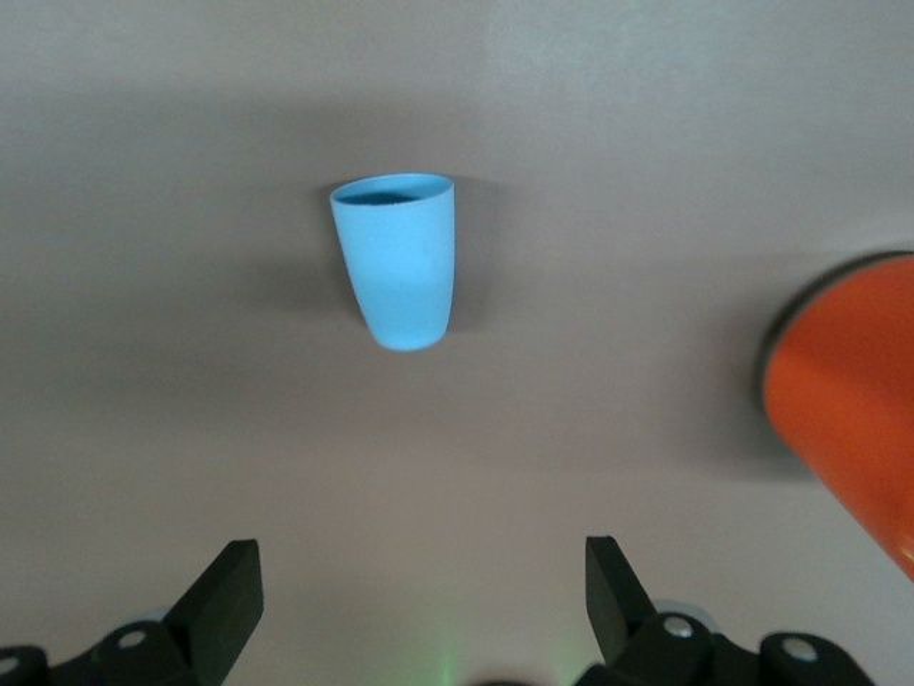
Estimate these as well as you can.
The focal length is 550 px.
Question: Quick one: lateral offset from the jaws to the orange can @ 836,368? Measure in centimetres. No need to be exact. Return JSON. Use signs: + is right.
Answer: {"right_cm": 26}

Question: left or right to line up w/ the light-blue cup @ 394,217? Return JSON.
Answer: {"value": "left"}

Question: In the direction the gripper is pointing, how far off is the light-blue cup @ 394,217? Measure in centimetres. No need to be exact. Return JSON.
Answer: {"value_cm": 17}

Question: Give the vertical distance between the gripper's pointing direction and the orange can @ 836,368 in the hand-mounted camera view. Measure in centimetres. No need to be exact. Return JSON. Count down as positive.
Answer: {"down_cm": -2}

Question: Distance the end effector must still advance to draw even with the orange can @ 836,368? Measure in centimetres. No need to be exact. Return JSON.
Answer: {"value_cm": 20}

